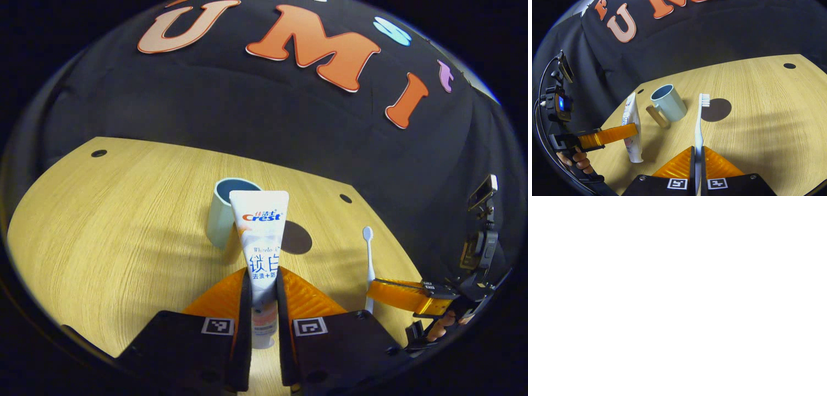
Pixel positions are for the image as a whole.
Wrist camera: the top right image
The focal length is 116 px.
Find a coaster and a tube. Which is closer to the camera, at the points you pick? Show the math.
Coaster: at (717, 109), depth ≈ 29.1 cm
Tube: at (634, 150), depth ≈ 18.9 cm
Compare the depths: 18.9 < 29.1
Answer: tube
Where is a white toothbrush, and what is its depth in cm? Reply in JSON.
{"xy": [699, 137], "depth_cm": 14.5}
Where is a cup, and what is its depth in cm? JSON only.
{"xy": [668, 103], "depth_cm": 28.5}
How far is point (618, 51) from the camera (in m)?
0.583
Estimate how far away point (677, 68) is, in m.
0.618
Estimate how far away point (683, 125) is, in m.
0.289
